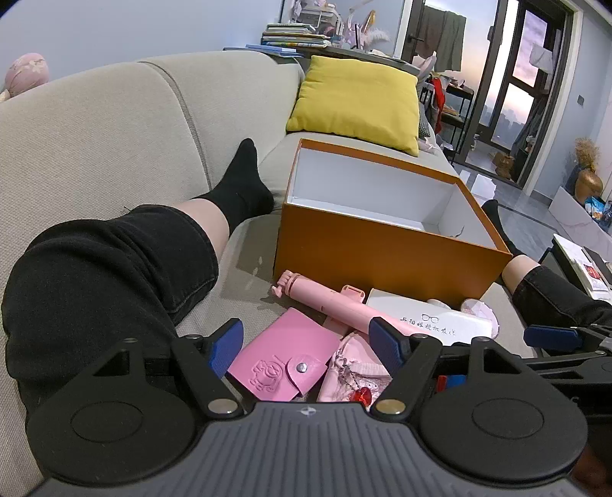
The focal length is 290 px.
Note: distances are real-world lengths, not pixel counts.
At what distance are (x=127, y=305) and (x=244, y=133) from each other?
0.53m

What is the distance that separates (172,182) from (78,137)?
17.0cm

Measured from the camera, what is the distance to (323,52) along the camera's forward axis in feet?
3.52

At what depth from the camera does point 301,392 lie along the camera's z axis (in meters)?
0.24

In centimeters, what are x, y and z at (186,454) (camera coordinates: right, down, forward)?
(-2.4, 3.9, 4.3)

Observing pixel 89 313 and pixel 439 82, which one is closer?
pixel 89 313

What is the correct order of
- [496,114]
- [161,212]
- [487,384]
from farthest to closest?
[496,114] → [161,212] → [487,384]

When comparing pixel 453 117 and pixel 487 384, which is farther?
pixel 453 117

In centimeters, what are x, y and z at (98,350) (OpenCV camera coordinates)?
(-11.6, 5.3, 12.2)

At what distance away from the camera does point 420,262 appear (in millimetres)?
309

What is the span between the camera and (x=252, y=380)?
0.794 feet

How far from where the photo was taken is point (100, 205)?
0.831 ft

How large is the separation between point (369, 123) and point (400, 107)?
0.15 meters

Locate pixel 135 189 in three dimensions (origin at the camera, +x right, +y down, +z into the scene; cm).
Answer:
(-21.5, -8.3, 30.6)

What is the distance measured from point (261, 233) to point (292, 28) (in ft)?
3.88

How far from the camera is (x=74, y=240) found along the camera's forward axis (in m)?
0.15

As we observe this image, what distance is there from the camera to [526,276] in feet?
1.32

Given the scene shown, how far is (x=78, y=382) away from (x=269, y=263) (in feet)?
1.09

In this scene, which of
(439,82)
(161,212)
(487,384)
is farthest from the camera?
(439,82)

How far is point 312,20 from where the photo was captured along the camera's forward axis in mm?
1179

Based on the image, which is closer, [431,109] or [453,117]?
[431,109]

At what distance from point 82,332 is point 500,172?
11.264 feet

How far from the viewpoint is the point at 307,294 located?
303mm
